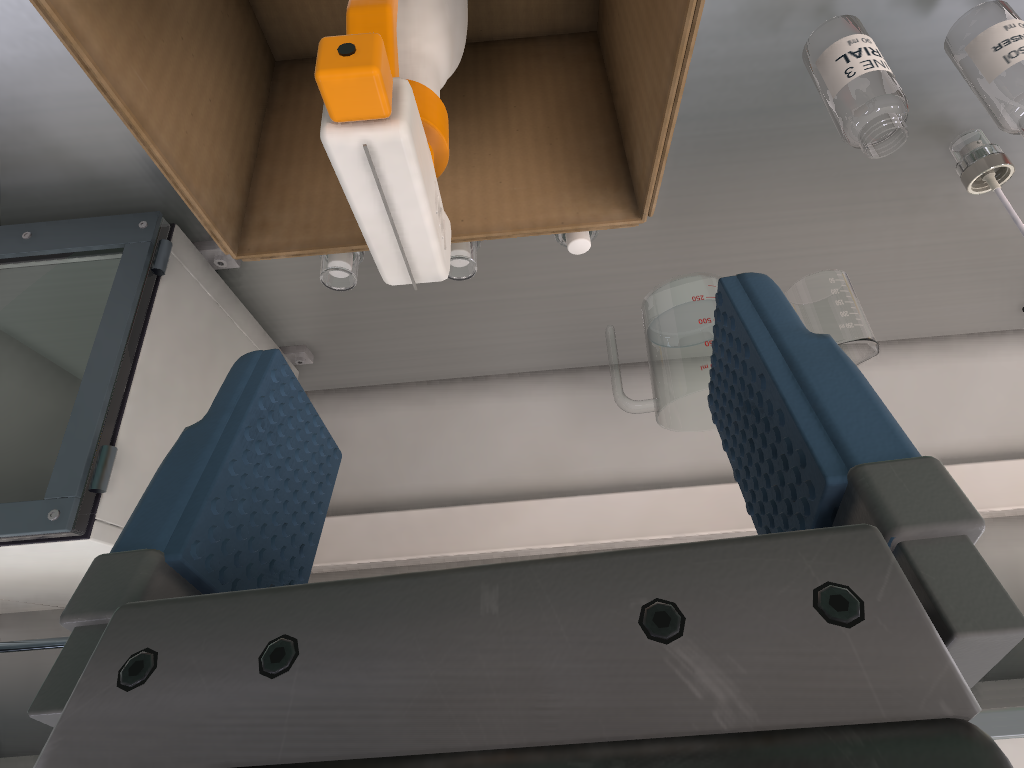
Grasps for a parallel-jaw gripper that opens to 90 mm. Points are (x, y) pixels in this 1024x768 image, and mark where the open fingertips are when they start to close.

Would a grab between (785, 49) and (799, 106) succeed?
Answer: No

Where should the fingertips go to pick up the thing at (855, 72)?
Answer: [[797, 67], [896, 29]]

